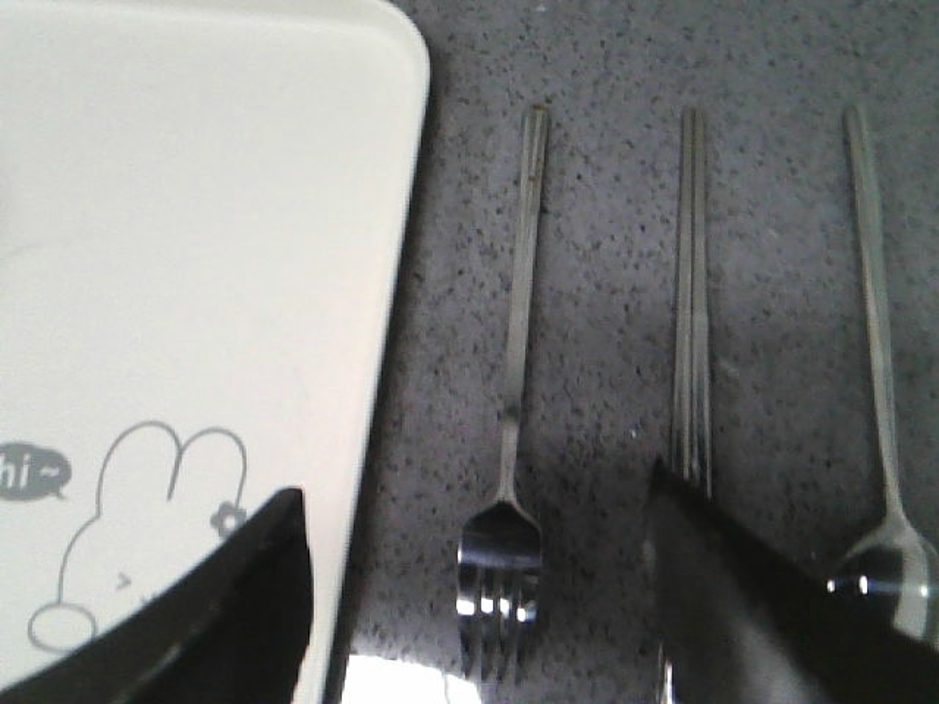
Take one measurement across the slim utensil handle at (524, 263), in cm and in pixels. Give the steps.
True size ≈ 13.8 cm
Opposite edges: (508, 499), (536, 107)
Size in pixels = √((536 − 508)² + (499 − 107)²) = 393 px
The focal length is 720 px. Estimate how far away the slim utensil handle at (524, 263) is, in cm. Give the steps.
Distance from the camera = focal length × true size ÷ size in pixels = 720 × 13.8 ÷ 393 = 25.3 cm
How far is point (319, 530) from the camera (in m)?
0.223
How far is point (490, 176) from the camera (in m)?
0.256
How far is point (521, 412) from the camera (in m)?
0.232
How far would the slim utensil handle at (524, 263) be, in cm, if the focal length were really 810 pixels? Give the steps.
Distance from the camera = focal length × true size ÷ size in pixels = 810 × 13.8 ÷ 393 = 28.4 cm
